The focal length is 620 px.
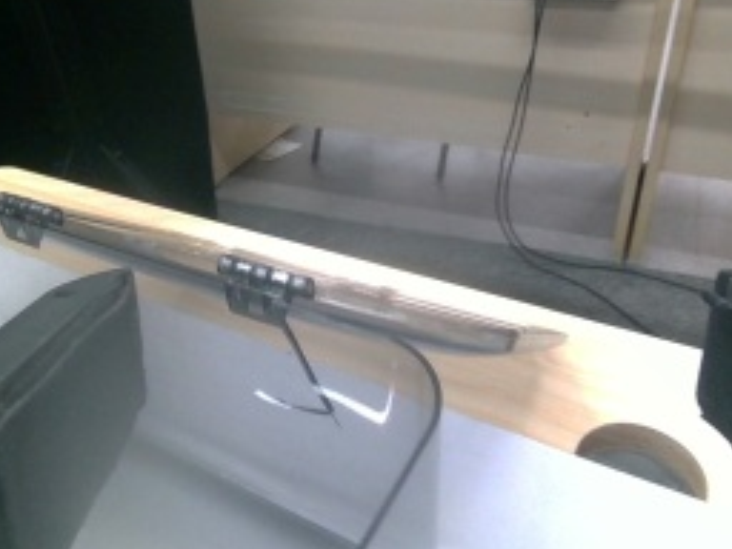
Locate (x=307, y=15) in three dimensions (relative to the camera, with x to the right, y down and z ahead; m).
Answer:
(-0.135, -0.593, 1.400)

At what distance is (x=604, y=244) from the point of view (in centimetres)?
148.9

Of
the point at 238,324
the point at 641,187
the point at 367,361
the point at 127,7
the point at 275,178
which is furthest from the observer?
the point at 275,178

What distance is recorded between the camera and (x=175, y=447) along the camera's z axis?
9.84 inches

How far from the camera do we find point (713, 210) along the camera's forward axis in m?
1.550

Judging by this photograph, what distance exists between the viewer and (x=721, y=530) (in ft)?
0.676

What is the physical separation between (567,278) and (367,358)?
132.3cm

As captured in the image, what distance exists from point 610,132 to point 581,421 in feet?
3.679

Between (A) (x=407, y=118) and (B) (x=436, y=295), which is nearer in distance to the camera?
(B) (x=436, y=295)

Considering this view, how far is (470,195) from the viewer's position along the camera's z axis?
1.721 m

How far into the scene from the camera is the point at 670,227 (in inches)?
59.68

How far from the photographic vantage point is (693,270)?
139.5 centimetres

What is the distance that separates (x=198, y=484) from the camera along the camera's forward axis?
9.28 inches

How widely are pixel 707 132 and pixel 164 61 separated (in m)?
1.080

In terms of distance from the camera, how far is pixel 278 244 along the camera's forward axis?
1.322ft

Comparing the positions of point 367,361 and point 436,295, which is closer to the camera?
point 367,361

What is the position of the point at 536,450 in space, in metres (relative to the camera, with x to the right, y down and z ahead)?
(0.064, 0.066, 0.237)

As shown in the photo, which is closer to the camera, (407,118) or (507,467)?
(507,467)

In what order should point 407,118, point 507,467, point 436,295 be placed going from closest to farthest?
point 507,467 < point 436,295 < point 407,118

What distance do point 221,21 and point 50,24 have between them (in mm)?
409

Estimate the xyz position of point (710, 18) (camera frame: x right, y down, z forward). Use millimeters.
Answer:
(609, -453, 1078)

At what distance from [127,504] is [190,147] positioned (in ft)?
3.952

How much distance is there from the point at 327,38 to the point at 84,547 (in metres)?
1.355
